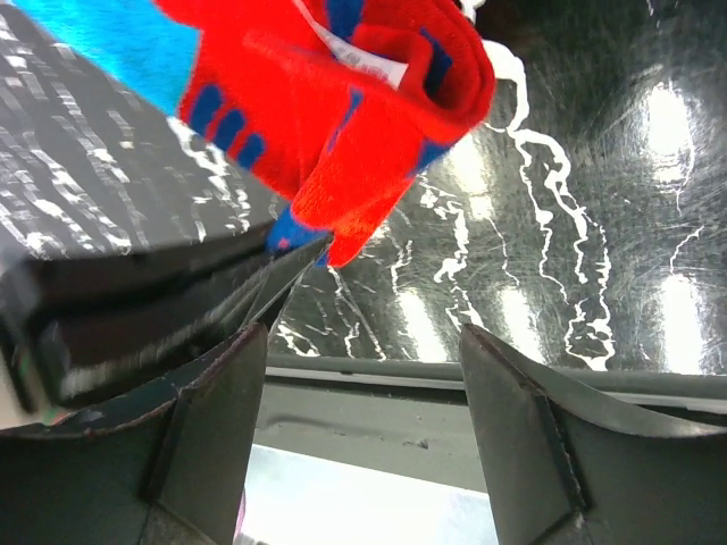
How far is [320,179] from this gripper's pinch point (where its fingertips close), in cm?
5.8

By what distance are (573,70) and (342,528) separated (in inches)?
25.40

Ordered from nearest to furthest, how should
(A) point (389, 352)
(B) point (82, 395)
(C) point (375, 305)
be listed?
(B) point (82, 395) < (C) point (375, 305) < (A) point (389, 352)

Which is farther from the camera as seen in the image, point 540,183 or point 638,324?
point 638,324

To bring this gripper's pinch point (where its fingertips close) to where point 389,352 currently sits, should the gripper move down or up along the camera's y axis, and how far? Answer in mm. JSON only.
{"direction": "down", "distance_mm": 33}

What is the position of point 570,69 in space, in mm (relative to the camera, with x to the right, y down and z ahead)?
(73, -74, 158)

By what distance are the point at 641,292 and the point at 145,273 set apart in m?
0.216

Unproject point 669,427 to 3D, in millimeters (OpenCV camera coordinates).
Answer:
(44, 22, 65)

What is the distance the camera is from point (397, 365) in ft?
1.050

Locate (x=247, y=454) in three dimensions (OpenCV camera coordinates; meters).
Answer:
(-0.034, 0.050, 0.124)

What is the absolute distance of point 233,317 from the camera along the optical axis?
7.75 inches

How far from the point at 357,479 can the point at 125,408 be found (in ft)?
1.480

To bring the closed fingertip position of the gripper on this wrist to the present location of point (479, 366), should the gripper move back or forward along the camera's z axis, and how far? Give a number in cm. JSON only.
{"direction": "back", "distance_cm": 2.4}

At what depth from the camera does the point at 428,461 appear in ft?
1.264

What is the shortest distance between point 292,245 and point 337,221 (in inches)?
1.11

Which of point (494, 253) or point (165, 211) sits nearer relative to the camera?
point (494, 253)

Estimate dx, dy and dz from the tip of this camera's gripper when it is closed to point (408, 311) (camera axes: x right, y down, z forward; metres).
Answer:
(0.027, 0.002, 0.128)

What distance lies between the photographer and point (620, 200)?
7.08 inches

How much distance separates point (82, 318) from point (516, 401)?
148mm

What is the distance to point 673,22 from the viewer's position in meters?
0.138

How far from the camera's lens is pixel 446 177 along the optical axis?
0.206 metres

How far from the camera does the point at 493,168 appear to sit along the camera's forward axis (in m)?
0.194

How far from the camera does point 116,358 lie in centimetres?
15.6

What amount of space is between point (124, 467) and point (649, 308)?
0.722 feet

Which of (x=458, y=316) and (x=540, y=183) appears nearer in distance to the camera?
(x=540, y=183)

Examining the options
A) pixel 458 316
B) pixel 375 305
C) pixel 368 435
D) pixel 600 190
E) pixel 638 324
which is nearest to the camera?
pixel 600 190

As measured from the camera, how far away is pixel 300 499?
61.6 centimetres
